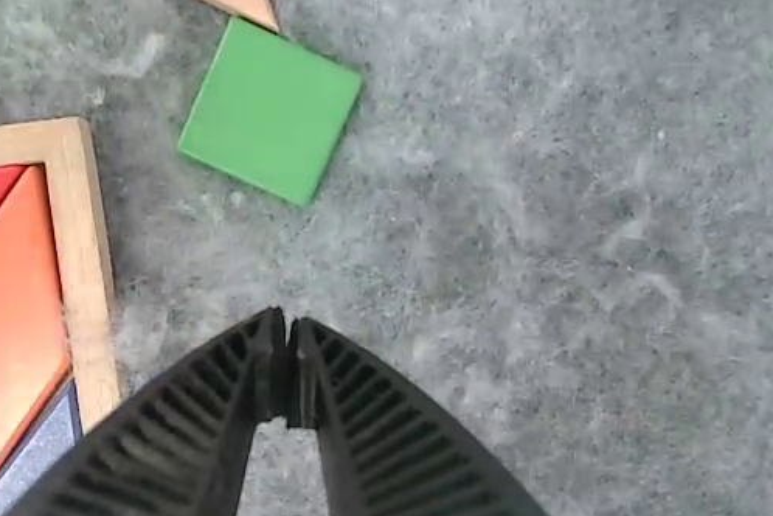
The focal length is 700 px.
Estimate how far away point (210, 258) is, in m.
0.181
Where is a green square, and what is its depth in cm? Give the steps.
Position in the image: (273, 104)
Endpoints: (203, 82), (337, 141)
Size in pixels = √((337 − 203)² + (141 − 82)²) = 146 px
Real size ≈ 3.6 cm
Depth = focal length × real size ÷ size in pixels = 700 × 3.6 ÷ 146 = 17.3 cm
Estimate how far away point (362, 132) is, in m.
0.181
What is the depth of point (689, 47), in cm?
18.2
